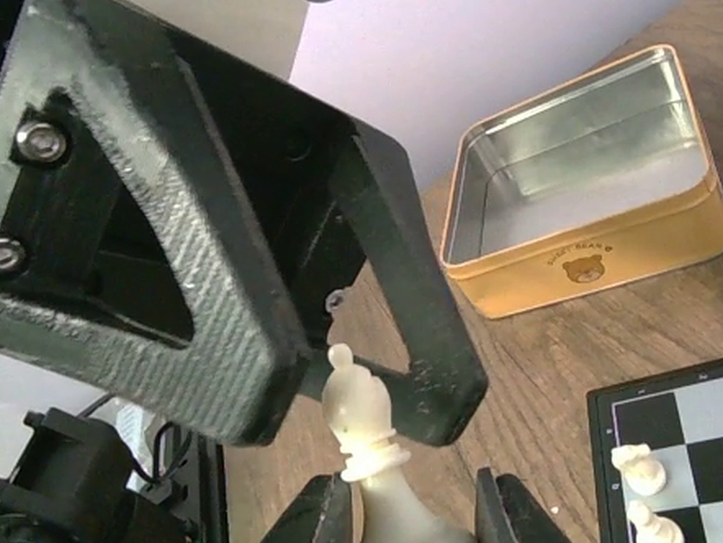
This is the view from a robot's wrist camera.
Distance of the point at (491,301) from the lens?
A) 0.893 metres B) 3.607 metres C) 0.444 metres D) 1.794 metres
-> C
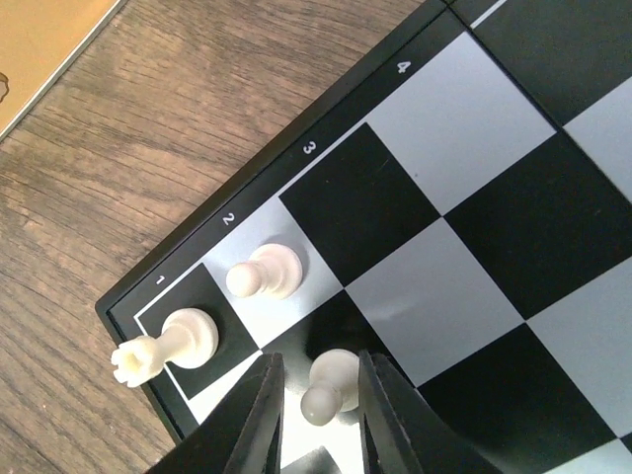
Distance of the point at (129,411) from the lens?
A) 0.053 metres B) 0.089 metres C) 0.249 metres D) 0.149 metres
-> D
